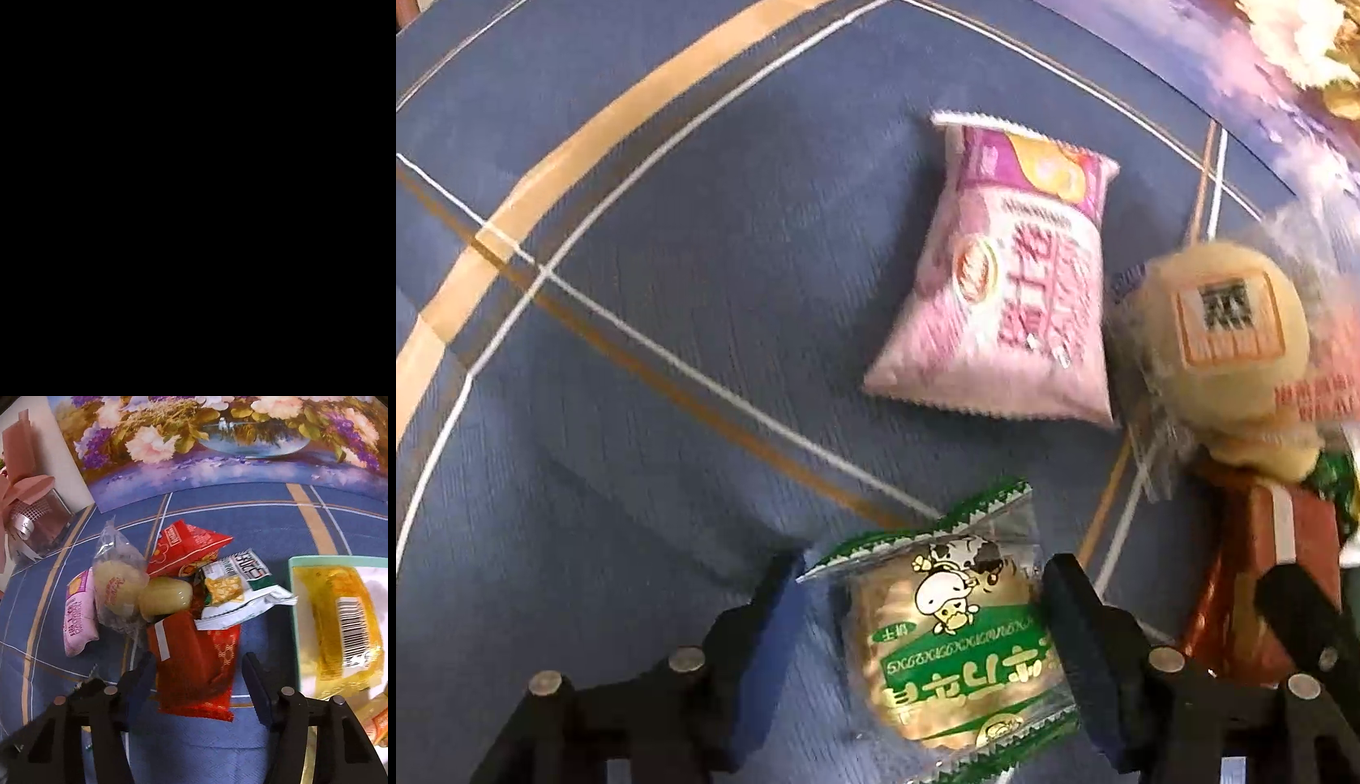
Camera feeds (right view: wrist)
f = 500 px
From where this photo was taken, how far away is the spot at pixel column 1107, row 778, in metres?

About 0.108 metres

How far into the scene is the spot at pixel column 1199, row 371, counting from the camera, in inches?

About 4.3 inches

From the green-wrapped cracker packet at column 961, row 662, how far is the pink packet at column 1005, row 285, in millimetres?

About 88 millimetres

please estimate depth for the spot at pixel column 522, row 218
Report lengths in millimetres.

About 137 millimetres

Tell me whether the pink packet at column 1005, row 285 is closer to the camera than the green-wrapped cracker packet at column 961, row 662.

No

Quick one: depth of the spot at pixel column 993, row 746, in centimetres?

About 9.1 centimetres

